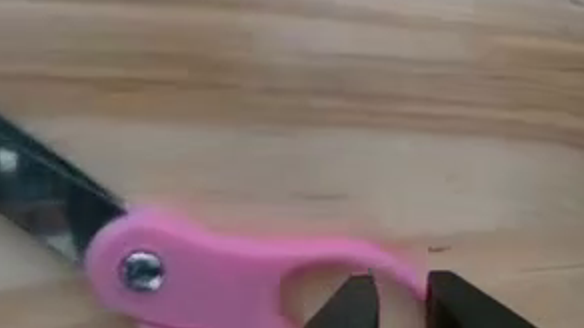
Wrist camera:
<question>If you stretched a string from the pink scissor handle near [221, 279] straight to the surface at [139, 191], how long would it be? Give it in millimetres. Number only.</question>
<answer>19</answer>
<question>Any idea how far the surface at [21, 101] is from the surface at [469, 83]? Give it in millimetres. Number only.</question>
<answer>70</answer>
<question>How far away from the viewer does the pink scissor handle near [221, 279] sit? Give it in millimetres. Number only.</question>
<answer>105</answer>
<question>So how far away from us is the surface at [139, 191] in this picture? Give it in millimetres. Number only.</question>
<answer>102</answer>
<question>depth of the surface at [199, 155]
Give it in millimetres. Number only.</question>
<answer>102</answer>
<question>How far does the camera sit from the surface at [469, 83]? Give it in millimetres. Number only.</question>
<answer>108</answer>
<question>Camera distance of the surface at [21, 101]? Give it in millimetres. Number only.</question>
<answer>96</answer>
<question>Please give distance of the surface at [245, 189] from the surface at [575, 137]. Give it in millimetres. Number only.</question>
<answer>60</answer>
